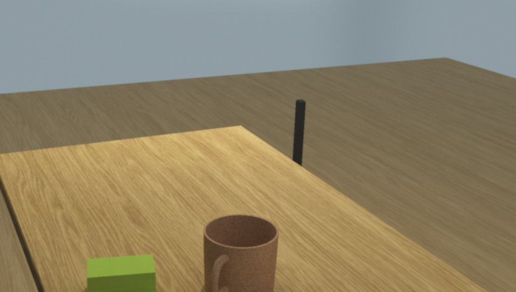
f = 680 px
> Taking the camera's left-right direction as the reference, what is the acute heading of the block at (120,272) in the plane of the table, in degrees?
13°
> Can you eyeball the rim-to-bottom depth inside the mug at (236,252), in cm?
8 cm
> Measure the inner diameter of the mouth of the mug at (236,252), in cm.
9 cm
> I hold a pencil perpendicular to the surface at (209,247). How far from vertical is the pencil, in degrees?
89°
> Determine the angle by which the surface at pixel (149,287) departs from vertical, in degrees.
0°
